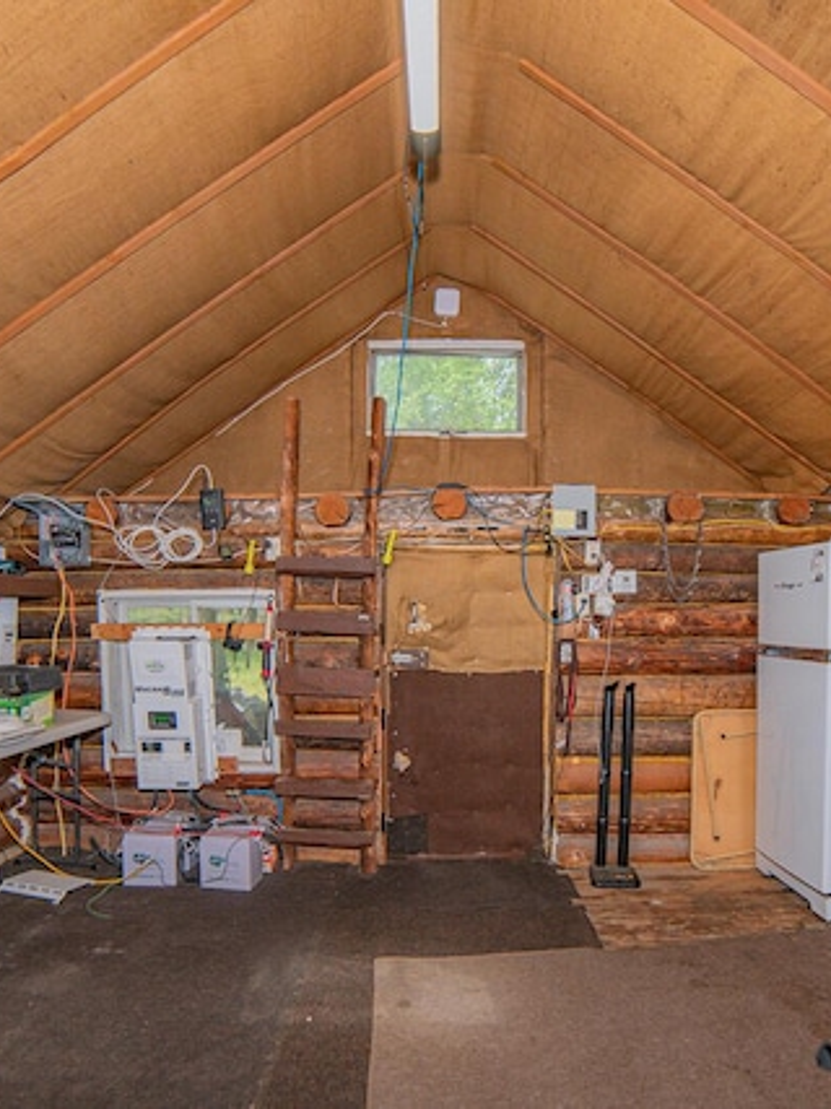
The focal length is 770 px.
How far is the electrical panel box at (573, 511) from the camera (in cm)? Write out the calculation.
Edge pixels: (573, 484), (573, 539)
Actual span ≈ 33.9 cm
Apparent span = 539 − 484 = 55 px
Depth = focal length × actual span ÷ apparent span = 770 × 33.9 ÷ 55 = 474.6 cm
